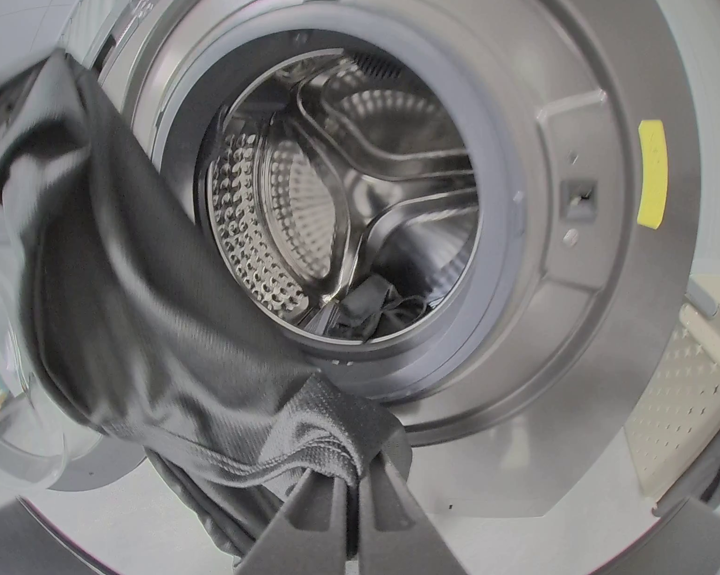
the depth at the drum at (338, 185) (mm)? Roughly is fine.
417 millimeters
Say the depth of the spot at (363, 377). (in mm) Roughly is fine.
218 millimeters
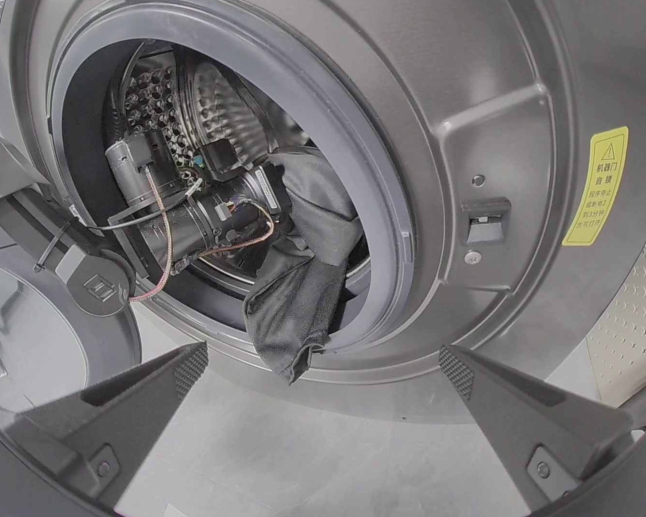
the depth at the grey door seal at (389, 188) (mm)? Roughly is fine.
94 millimeters
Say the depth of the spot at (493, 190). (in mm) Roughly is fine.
86 millimeters
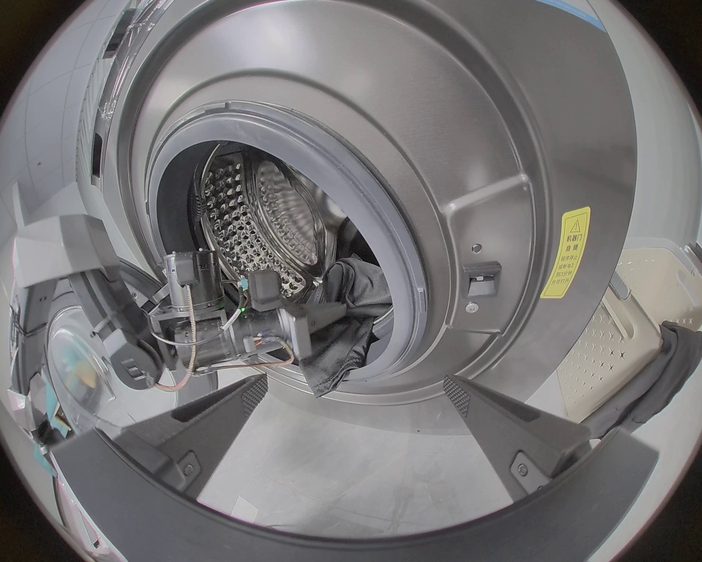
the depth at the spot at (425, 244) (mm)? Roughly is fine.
94 millimeters
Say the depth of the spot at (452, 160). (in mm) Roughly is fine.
66 millimeters
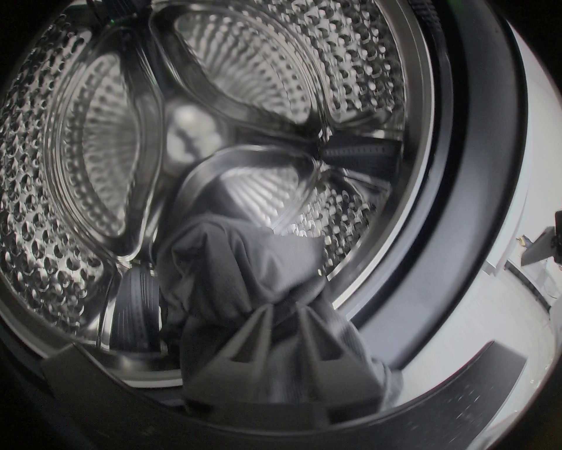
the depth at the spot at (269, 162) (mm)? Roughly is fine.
261 millimeters
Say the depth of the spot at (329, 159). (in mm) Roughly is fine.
262 millimeters
